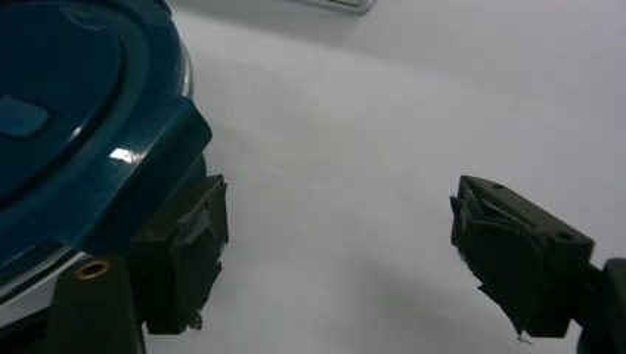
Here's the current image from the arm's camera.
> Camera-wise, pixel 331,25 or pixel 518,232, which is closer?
Pixel 518,232.
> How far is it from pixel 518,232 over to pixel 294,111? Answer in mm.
140 millimetres.
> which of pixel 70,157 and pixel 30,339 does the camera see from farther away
Pixel 70,157.
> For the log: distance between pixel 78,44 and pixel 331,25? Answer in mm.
164 millimetres.
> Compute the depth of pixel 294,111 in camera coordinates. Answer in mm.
188 millimetres.
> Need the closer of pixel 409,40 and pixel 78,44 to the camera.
Pixel 78,44.
